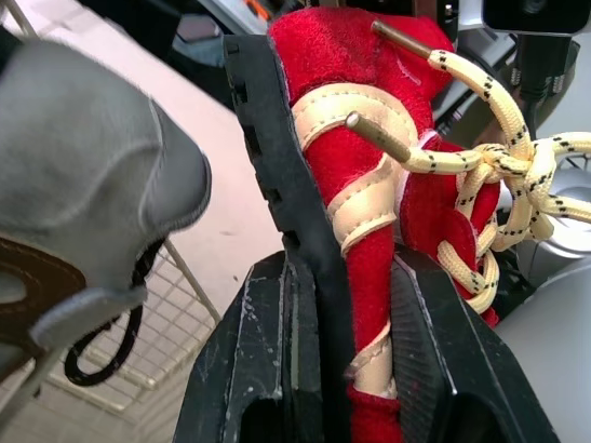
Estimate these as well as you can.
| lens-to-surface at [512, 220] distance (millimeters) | 110 |
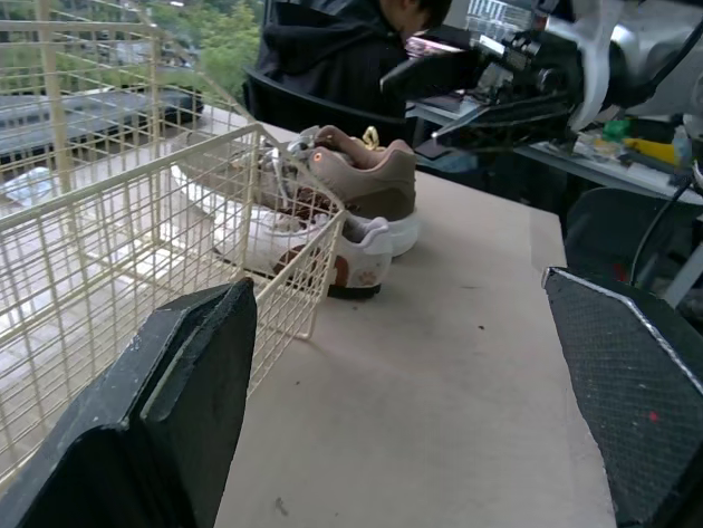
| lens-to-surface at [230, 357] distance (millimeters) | 80 |
